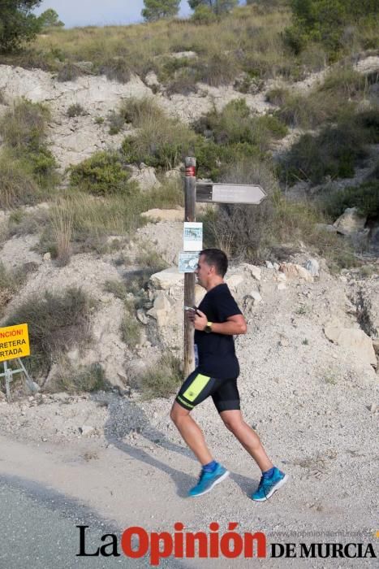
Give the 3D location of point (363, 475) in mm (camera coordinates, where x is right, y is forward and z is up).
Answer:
(1403, 4801, -1544)

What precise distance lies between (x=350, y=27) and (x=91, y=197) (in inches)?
497

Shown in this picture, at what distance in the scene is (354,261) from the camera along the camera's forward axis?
927 cm

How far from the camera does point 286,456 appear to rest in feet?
17.4

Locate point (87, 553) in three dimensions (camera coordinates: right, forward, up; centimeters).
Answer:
(-64, 374, -169)

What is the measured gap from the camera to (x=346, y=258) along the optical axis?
9297mm

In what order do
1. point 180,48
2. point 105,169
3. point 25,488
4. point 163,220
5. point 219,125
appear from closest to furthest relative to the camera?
point 25,488
point 163,220
point 105,169
point 219,125
point 180,48

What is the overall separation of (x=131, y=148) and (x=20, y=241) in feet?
17.5

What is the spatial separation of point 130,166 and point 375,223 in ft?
21.7

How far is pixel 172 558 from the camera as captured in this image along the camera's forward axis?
3715 millimetres

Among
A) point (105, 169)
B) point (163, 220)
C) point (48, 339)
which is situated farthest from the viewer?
point (105, 169)

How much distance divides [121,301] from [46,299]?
3.64 ft

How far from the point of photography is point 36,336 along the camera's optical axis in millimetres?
8281

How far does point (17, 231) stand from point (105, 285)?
11.2 feet

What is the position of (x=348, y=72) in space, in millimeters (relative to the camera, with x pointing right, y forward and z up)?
(4889, 18266, 6498)

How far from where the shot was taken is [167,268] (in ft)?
29.9

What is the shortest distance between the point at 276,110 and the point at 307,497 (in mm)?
14733

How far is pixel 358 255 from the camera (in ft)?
31.7

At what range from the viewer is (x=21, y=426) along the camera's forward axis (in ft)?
21.1

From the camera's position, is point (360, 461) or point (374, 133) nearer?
point (360, 461)

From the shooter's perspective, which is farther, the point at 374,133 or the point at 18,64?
the point at 18,64

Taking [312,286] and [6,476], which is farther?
[312,286]

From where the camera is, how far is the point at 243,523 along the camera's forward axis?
4121mm
